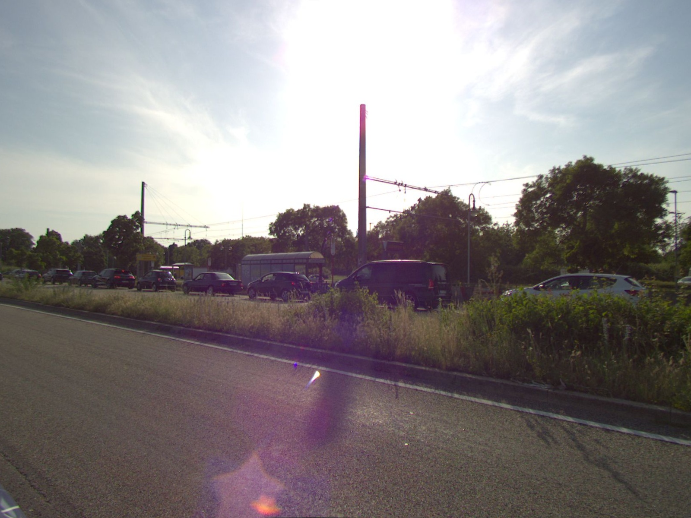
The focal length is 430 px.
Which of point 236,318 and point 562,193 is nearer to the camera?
point 236,318

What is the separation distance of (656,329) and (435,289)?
11047 mm

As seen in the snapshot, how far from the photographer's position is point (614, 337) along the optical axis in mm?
5355

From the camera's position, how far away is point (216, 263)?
240ft

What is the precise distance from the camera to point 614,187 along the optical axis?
94.2 ft

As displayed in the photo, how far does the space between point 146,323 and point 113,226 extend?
3725 centimetres

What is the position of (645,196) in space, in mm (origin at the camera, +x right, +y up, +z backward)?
(17828, 3622, -26982)

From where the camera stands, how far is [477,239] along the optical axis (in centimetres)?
3871

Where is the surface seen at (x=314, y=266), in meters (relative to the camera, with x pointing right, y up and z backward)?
(-2.18, -0.51, -29.67)

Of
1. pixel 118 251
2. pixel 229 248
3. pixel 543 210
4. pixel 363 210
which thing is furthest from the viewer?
pixel 229 248

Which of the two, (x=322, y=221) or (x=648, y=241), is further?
(x=322, y=221)

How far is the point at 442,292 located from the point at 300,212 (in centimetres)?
3760

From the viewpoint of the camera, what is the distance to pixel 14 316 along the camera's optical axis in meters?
12.9

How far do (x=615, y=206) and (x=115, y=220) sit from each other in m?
42.1

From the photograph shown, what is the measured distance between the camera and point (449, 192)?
3805 centimetres

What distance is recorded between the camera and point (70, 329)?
32.3ft

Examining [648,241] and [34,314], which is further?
[648,241]

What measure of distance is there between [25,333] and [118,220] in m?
36.9

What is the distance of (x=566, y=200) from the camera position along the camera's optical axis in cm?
2813

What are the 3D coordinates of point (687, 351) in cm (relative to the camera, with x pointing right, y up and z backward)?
(364, -96, -487)

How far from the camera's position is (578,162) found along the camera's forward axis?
28721mm

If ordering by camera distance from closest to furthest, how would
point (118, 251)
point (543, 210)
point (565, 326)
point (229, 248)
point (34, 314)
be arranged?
point (565, 326) → point (34, 314) → point (543, 210) → point (118, 251) → point (229, 248)

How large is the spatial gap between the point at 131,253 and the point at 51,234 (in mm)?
45732
